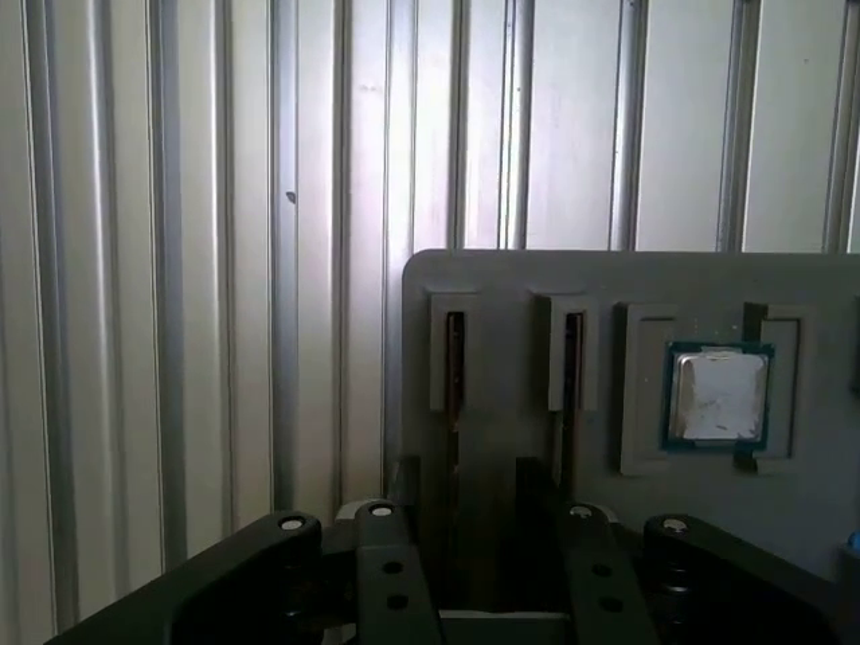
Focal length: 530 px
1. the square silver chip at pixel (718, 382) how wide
3.2 cm
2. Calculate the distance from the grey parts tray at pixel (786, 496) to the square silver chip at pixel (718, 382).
5.8 cm
